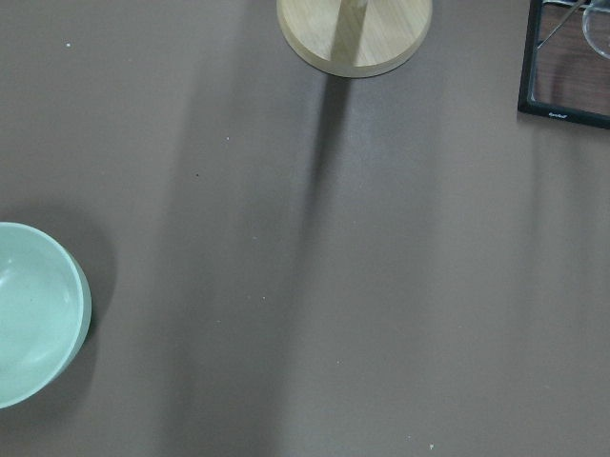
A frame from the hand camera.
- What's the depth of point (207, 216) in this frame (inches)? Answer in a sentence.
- The camera is 15.5 inches from point (207, 216).
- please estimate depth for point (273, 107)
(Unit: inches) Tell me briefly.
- Close to 16.3 inches.
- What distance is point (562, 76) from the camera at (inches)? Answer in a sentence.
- Point (562, 76) sits about 16.4 inches away.
